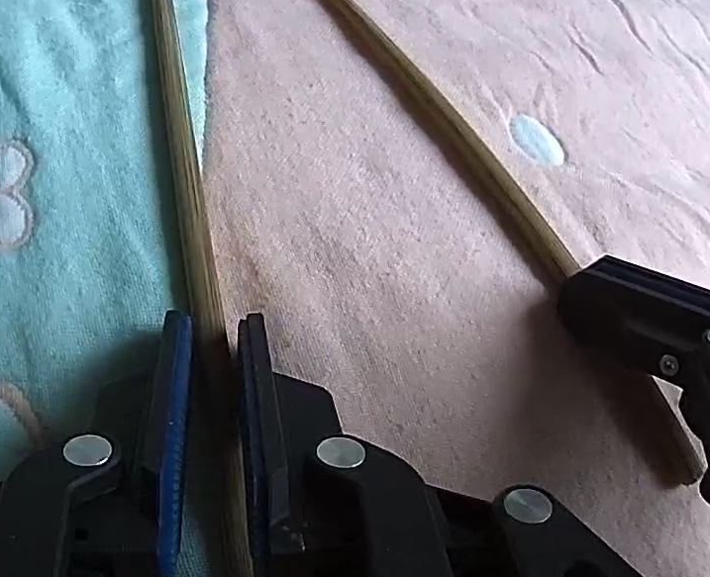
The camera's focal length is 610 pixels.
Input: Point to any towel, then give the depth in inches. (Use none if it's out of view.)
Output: x=558, y=15, 9.5 inches
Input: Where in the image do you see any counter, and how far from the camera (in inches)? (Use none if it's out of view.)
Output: none
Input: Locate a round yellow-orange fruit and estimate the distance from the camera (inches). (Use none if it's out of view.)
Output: none
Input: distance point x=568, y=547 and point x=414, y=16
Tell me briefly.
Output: Somewhere around 7.5 inches.
